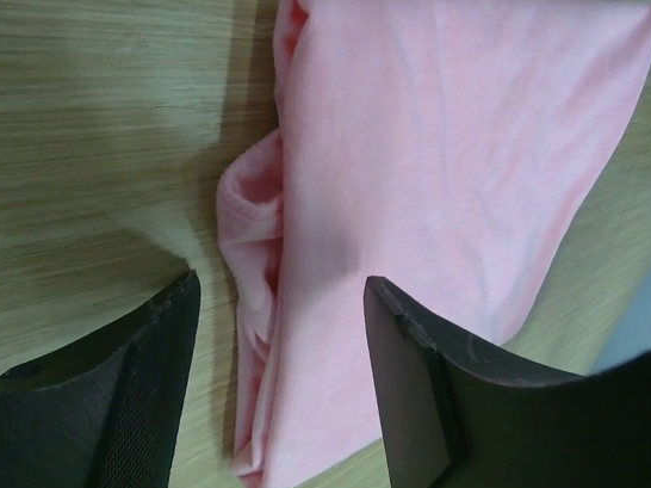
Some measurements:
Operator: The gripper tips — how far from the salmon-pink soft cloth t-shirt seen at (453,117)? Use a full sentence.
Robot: The salmon-pink soft cloth t-shirt lies roughly 8.5 centimeters from the fingertips.
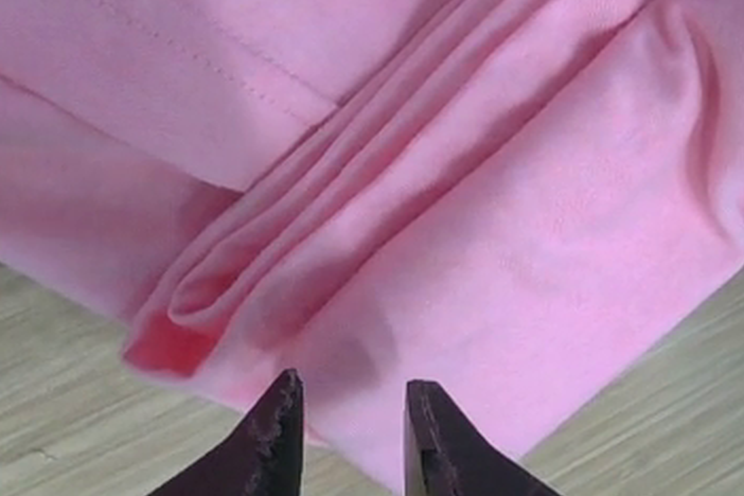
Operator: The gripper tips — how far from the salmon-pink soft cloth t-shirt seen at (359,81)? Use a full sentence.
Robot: The salmon-pink soft cloth t-shirt lies roughly 5.7 centimeters from the fingertips.
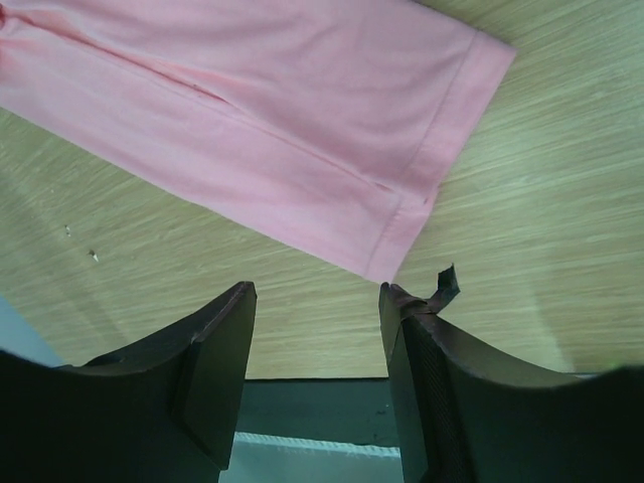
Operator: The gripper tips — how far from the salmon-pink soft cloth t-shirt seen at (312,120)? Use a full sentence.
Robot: The salmon-pink soft cloth t-shirt lies roughly 16.9 centimeters from the fingertips.
